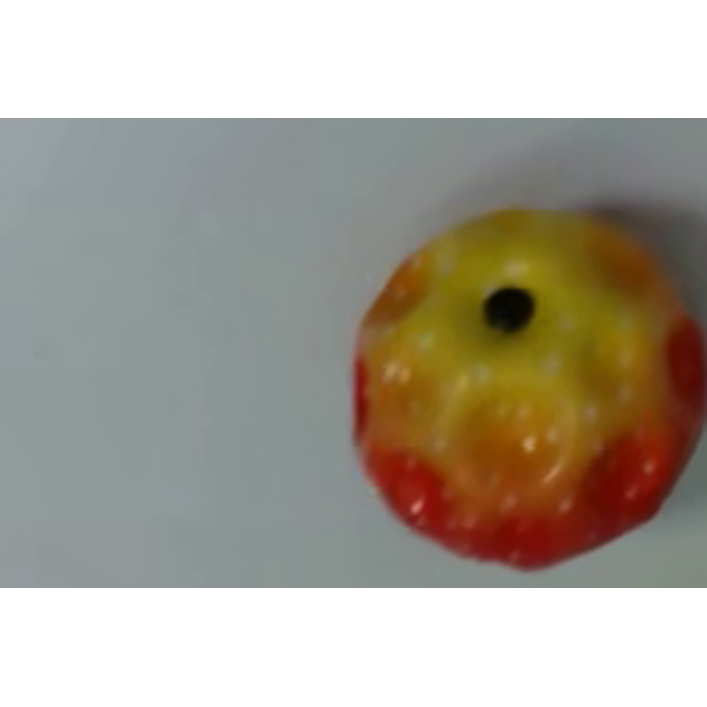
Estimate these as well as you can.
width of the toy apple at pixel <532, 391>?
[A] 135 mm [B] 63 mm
B
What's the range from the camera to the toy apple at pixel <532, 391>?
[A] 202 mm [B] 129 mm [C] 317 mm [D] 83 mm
A
